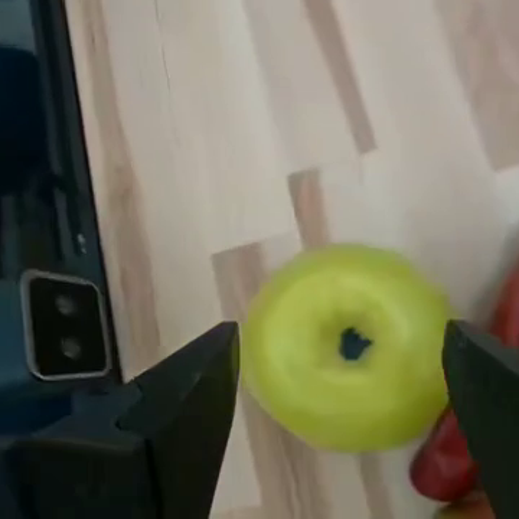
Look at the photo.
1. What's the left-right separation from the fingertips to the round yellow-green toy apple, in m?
0.005 meters to the right
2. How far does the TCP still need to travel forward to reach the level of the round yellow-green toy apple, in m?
Roughly 0.045 meters
